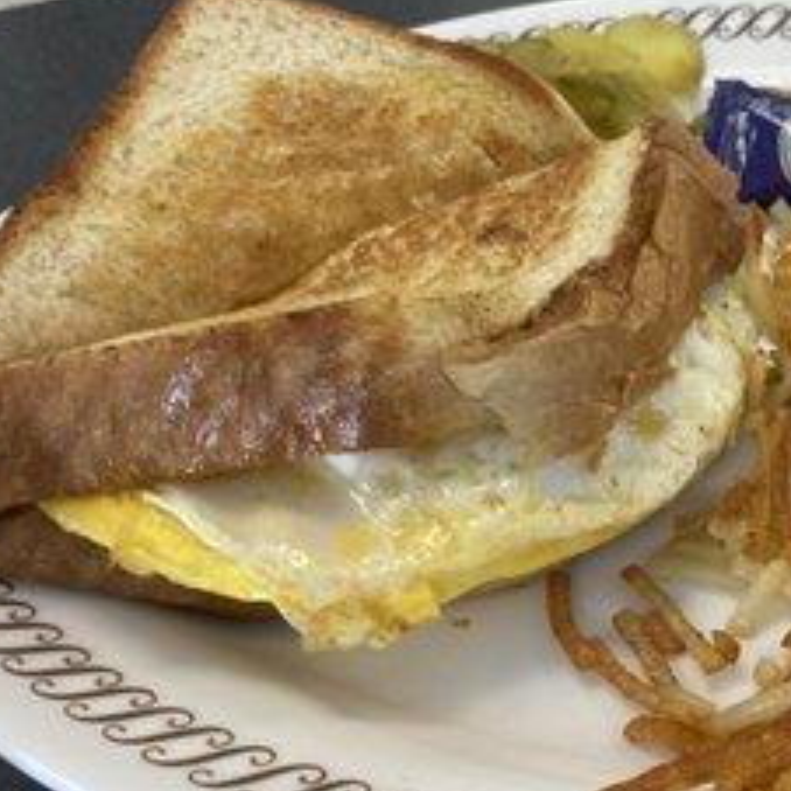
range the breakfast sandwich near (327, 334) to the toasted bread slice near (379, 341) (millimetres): 8
